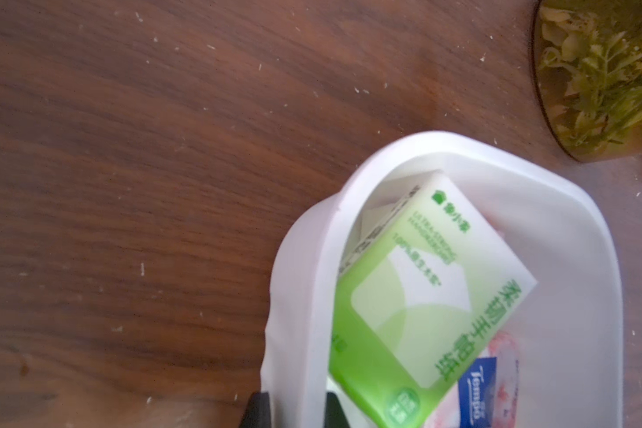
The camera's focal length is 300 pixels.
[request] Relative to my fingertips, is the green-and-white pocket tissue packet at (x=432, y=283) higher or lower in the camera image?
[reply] In the camera image, the green-and-white pocket tissue packet at (x=432, y=283) appears higher than the fingertips.
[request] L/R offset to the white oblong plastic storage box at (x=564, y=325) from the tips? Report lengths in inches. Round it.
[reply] Should be 5 inches to the right.
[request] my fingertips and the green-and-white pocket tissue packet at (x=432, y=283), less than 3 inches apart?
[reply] yes
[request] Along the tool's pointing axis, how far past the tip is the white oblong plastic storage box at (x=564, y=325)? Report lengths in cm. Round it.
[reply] It's 5 centimeters.
